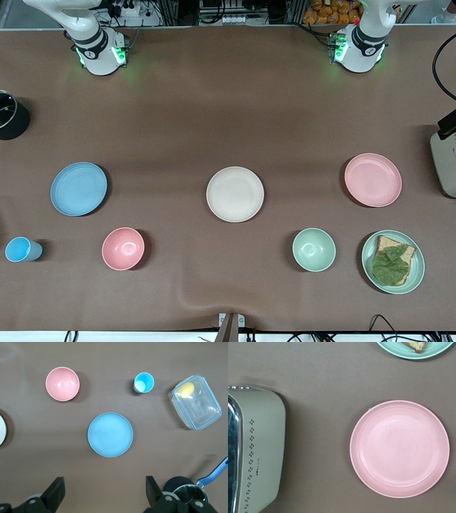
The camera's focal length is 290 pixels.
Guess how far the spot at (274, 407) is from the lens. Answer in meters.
0.571
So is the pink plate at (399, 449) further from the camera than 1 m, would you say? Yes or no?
No.
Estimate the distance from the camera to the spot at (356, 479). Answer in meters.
0.614
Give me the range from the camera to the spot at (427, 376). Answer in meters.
0.556
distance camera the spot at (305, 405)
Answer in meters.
0.619
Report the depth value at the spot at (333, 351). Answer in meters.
0.593
